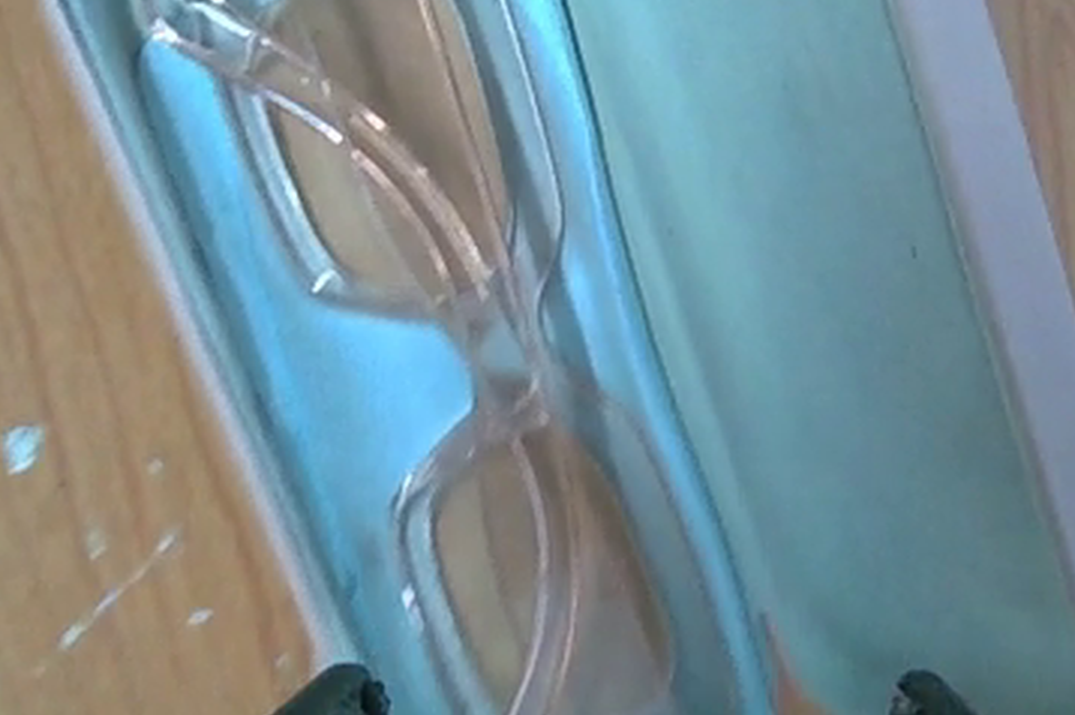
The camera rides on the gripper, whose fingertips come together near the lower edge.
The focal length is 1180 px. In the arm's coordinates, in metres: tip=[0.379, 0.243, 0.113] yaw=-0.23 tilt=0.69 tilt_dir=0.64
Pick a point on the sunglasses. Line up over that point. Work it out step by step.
Sunglasses: at (511, 386)
Going straight down, the gripper lands at: (352, 543)
Gap right in the picture ≈ 0.024 m
Gap up in the picture ≈ 0.024 m
Picture right, in the arm's axes = (cos(yaw), sin(yaw)) = (cos(-0.23), sin(-0.23)) = (0.974, -0.228)
Picture up, in the arm's axes = (-sin(yaw), cos(yaw)) = (0.228, 0.974)
Move = gap right * picture right + gap up * picture up = 0.024 * (0.974, -0.228) + 0.024 * (0.228, 0.974) = (0.029, 0.018) m
New position = tip + move = (0.379, 0.243) + (0.029, 0.018) = (0.408, 0.261) m
Length of the move = sqrt(0.029^2 + 0.018^2) = 0.034 m
Lined up already (within 0.02 m)? 0.034 >= 0.02, so no
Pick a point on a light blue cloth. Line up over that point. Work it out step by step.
Light blue cloth: at (346, 374)
Going straight down, the gripper lands at: (352, 543)
Gap right in the picture ≈ -0.001 m
Gap up in the picture ≈ 0.025 m
Picture right, in the arm's axes = (cos(yaw), sin(yaw)) = (cos(-0.23), sin(-0.23)) = (0.974, -0.228)
Picture up, in the arm's axes = (-sin(yaw), cos(yaw)) = (0.228, 0.974)
Move = gap right * picture right + gap up * picture up = -0.001 * (0.974, -0.228) + 0.025 * (0.228, 0.974) = (0.005, 0.025) m
New position = tip + move = (0.379, 0.243) + (0.005, 0.025) = (0.384, 0.268) m
Length of the move = sqrt(0.005^2 + 0.025^2) = 0.025 m
Lined up already (within 0.02 m)? 0.025 >= 0.02, so no
